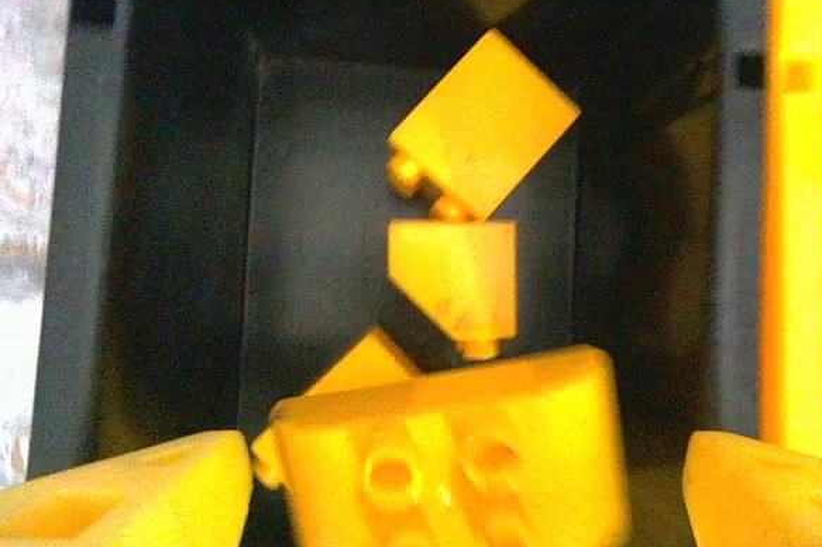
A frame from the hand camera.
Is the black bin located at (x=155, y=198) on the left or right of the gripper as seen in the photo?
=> left
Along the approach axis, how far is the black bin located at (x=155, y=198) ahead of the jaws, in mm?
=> 27 millimetres
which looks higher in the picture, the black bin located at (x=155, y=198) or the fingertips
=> the black bin located at (x=155, y=198)
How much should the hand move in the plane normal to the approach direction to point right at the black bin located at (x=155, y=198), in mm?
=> left 57 millimetres / up 38 millimetres
